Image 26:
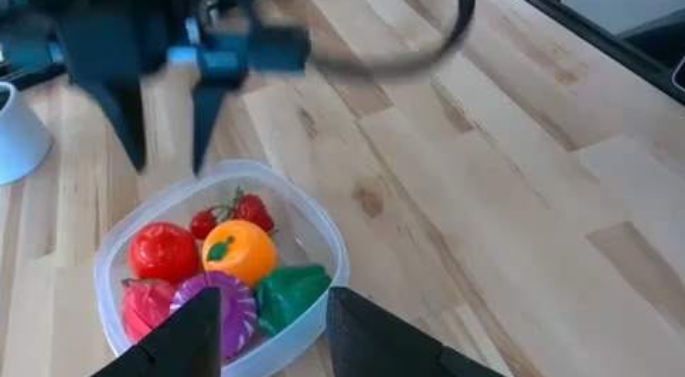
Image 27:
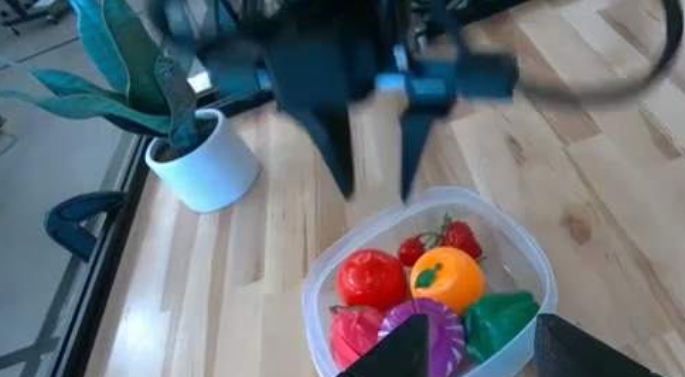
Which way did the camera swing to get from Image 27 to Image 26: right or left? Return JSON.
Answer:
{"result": "right"}
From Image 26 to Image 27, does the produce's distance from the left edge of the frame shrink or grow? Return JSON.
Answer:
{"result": "grow"}
